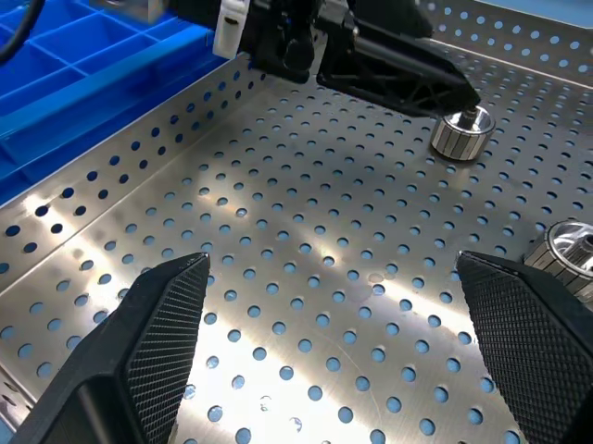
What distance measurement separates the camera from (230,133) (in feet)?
0.923

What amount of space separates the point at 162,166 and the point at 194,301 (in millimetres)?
187

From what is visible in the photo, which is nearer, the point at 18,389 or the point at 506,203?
the point at 18,389

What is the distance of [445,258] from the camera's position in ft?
0.712

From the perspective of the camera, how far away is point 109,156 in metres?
0.219

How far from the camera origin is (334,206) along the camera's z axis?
23.9cm

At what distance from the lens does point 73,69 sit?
0.880ft

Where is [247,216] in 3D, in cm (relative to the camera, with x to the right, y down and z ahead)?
(-2.7, -0.3, 23.3)

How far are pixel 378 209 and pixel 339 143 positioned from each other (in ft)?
0.221

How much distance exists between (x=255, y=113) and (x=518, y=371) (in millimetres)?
263

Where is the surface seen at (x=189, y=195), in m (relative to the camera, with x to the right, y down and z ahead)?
(-0.067, -0.017, 0.243)

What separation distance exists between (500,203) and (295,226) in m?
0.140

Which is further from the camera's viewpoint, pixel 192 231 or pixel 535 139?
pixel 535 139

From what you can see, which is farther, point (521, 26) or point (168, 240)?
point (521, 26)

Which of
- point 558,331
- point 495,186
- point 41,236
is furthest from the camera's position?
point 495,186

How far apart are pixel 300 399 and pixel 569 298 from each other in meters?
0.130

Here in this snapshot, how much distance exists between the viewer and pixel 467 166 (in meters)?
0.264

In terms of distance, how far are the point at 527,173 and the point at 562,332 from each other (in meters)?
0.239

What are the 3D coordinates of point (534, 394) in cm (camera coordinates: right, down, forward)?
(4.7, 3.3, 7.0)

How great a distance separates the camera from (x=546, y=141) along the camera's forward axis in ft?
0.931

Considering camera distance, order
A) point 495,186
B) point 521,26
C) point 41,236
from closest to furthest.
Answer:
point 41,236 → point 495,186 → point 521,26

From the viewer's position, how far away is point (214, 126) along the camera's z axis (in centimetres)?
28.2

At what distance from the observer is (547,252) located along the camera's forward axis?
0.632 feet
